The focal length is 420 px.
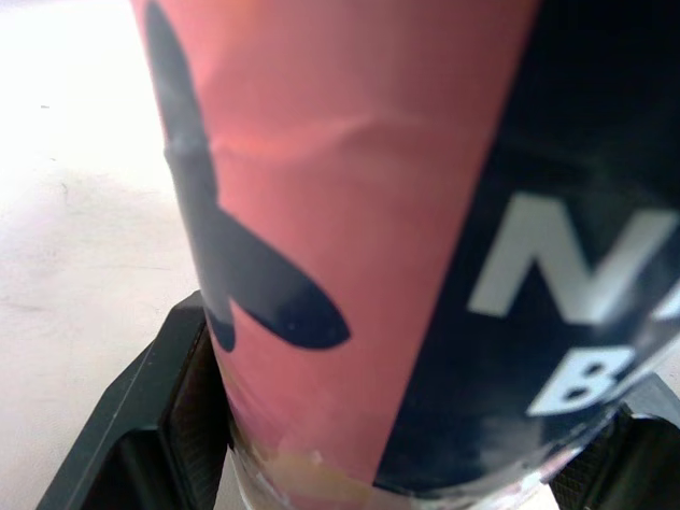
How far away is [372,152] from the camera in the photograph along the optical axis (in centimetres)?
3.7

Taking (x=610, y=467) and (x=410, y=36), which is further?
(x=610, y=467)

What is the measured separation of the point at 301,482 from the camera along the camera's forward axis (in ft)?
0.204

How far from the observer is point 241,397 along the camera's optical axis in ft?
0.197

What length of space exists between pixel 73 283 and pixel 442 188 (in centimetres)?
11.5

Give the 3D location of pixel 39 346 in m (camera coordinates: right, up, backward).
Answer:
(-0.074, -0.023, -0.103)

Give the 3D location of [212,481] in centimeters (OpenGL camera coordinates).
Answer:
(-2.1, -3.8, -7.0)

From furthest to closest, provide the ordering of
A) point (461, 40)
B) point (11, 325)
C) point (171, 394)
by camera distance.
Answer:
point (11, 325) > point (171, 394) > point (461, 40)

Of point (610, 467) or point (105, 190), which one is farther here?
point (105, 190)

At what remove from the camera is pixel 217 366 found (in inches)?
2.72

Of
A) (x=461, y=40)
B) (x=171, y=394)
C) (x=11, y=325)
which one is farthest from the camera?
(x=11, y=325)

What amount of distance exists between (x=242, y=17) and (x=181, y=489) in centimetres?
6.3

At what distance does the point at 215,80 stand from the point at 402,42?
1.9 cm

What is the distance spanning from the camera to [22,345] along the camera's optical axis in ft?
0.334

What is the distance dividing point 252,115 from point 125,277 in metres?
0.098

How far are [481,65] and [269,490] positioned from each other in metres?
0.069

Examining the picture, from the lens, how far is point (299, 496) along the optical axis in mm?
65

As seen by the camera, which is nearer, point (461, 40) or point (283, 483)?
point (461, 40)

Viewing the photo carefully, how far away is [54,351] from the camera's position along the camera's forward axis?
4.05 inches

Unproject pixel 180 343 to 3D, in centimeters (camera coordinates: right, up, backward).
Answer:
(-2.5, -1.4, -6.6)

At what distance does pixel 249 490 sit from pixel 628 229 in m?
0.073

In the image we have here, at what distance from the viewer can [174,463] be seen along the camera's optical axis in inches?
2.38

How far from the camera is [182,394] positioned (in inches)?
2.39
